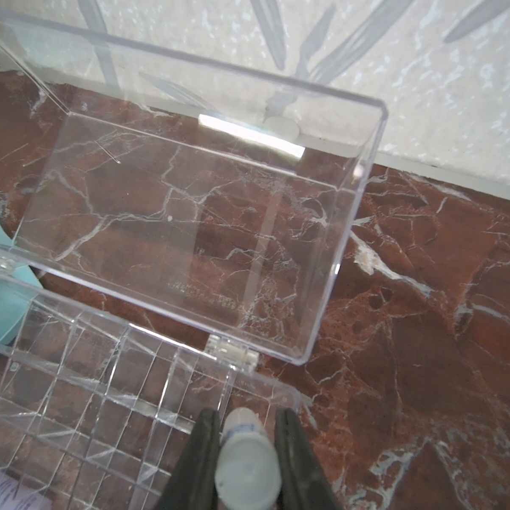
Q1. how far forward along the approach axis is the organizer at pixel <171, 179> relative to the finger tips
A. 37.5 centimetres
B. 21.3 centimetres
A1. B. 21.3 centimetres

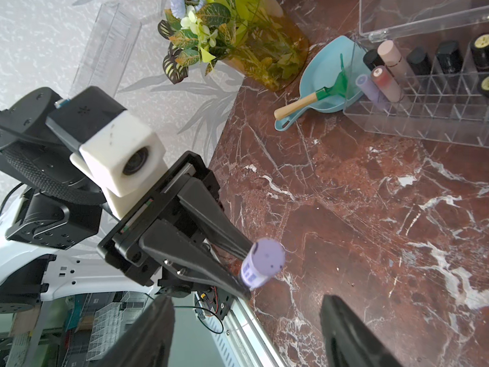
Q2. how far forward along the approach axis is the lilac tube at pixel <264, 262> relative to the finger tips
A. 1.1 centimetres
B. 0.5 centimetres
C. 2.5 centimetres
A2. C. 2.5 centimetres

